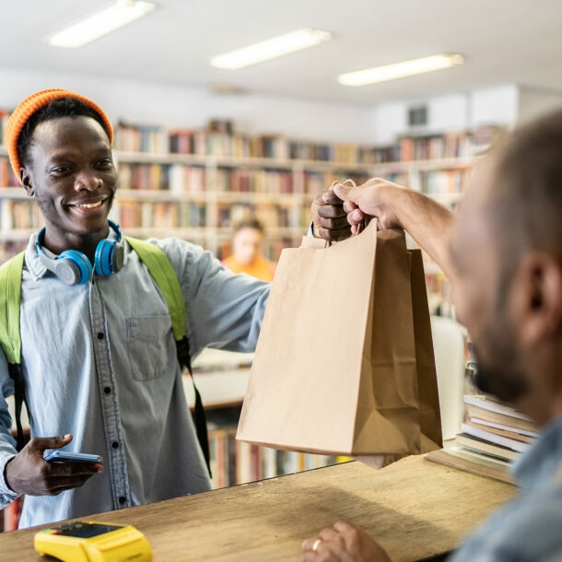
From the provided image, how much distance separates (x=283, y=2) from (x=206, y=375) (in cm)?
244

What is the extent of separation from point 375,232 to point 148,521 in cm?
55

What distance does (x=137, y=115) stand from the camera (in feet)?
22.3

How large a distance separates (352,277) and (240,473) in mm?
2260

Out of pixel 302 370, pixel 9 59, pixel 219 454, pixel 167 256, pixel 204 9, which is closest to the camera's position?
pixel 302 370

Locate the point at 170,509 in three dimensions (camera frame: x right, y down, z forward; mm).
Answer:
(-175, 363, 1103)

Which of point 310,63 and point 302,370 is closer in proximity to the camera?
point 302,370

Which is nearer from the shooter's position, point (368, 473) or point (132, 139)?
point (368, 473)

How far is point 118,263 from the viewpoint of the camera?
57.8 inches

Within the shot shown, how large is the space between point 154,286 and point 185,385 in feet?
5.04

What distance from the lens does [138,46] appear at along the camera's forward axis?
17.6ft

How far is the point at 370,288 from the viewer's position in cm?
100

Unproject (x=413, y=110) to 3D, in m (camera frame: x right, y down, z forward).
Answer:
(1.51, -1.95, 7.92)

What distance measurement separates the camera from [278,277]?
3.79 feet

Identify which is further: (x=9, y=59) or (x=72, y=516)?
(x=9, y=59)

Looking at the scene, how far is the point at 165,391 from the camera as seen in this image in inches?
57.8

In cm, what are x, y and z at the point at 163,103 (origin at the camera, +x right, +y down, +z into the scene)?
(-117, -177, 693)

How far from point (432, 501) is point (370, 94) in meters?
6.87

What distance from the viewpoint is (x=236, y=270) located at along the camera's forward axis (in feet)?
18.6

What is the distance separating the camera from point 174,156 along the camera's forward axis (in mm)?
6828

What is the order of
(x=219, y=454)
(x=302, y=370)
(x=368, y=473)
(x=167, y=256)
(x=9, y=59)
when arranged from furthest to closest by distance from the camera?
(x=9, y=59) → (x=219, y=454) → (x=167, y=256) → (x=368, y=473) → (x=302, y=370)

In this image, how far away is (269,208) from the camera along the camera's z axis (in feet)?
24.6

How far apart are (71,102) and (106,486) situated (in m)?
0.80
